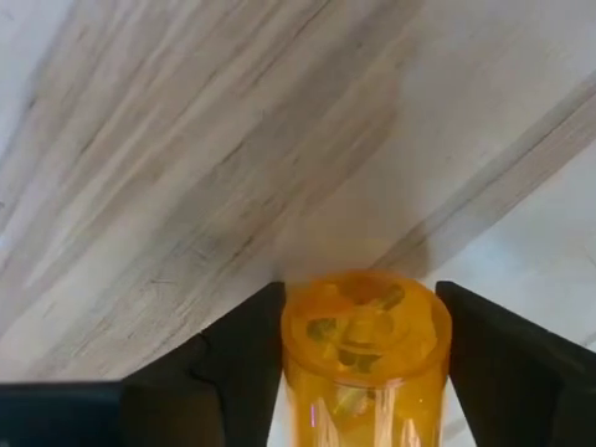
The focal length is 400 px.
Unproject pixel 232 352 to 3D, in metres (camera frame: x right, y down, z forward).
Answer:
(-0.011, 0.022, 0.068)

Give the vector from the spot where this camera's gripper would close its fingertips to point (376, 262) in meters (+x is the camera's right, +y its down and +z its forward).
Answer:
(0.004, -0.009, 0.007)

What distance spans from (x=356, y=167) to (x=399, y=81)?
0.022 m

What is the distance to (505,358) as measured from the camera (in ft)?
0.224

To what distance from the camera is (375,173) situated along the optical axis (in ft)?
0.333

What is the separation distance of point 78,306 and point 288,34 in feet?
0.295

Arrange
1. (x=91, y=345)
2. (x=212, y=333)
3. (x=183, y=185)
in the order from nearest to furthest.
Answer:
1. (x=212, y=333)
2. (x=183, y=185)
3. (x=91, y=345)

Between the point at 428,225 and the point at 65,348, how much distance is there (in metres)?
0.111

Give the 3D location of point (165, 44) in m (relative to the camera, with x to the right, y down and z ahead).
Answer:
(-0.027, -0.036, 0.083)

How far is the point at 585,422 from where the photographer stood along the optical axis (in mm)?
50

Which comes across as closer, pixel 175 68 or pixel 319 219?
pixel 175 68

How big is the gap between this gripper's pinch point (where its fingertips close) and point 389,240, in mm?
17

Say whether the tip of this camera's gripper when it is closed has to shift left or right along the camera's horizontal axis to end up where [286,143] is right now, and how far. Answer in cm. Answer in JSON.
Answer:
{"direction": "left", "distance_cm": 2.1}

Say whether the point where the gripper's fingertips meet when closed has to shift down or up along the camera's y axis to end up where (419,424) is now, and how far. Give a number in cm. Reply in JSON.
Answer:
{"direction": "down", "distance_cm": 2.4}

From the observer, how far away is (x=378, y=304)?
0.091m

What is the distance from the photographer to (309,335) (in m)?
0.087

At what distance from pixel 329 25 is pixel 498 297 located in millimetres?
99

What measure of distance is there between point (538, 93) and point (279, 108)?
6.4 centimetres

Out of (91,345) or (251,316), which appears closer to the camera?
(251,316)

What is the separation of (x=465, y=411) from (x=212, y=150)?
0.082 meters

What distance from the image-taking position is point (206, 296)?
0.116m

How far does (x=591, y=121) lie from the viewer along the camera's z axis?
0.325 feet

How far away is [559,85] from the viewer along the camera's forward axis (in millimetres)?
94

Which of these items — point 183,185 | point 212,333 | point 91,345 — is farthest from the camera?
point 91,345

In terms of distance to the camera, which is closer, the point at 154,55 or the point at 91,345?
the point at 154,55

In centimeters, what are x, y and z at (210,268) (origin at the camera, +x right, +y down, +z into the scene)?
(-2.4, 1.2, 11.1)

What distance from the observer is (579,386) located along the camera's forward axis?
0.173 feet
